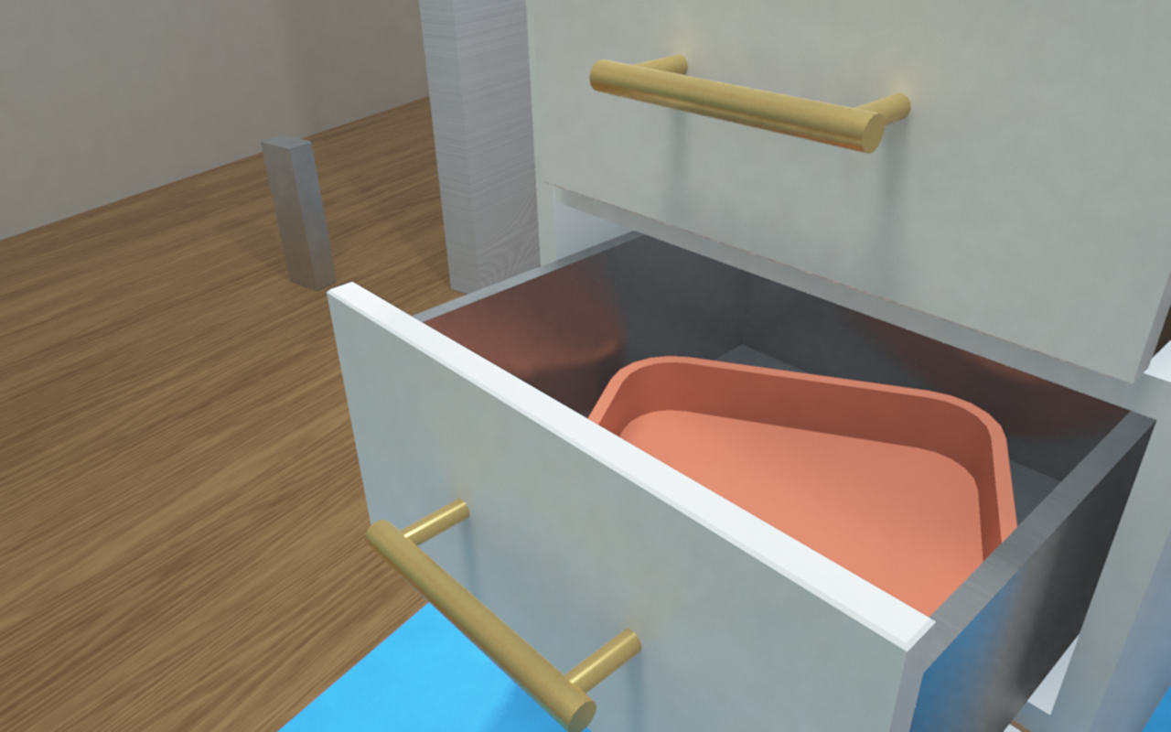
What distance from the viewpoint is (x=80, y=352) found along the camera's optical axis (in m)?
2.237

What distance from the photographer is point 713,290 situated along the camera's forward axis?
51.1 cm

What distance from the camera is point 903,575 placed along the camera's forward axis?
37.2 cm

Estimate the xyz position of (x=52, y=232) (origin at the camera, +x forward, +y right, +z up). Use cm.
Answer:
(296.5, -178.3, 44.5)

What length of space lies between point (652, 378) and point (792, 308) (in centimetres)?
10.1

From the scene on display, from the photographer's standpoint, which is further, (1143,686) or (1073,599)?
(1143,686)

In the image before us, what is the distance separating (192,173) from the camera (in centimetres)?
346.1

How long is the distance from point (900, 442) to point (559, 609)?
0.231m

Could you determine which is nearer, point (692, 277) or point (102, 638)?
point (692, 277)

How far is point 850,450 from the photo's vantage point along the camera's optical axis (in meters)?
0.449

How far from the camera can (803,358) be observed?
0.520 meters

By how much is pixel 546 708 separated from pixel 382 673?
0.317 meters

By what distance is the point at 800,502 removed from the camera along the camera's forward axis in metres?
0.415

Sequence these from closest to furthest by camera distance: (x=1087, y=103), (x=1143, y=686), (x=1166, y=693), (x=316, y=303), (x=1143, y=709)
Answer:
(x=1087, y=103) → (x=1143, y=686) → (x=1143, y=709) → (x=1166, y=693) → (x=316, y=303)

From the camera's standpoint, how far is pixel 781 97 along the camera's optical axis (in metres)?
0.257

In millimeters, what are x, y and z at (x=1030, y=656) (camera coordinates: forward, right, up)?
(297, 149, -97)

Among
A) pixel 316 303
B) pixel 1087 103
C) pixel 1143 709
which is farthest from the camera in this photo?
pixel 316 303

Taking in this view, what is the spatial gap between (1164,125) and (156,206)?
3.429 meters

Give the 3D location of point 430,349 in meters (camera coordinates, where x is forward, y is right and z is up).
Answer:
(0.305, -0.053, 0.006)

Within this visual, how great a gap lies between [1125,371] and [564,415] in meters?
0.158

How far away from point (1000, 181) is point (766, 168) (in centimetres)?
8.2

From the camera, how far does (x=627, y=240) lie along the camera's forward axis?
0.446 meters

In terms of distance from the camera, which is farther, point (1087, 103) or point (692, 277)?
point (692, 277)
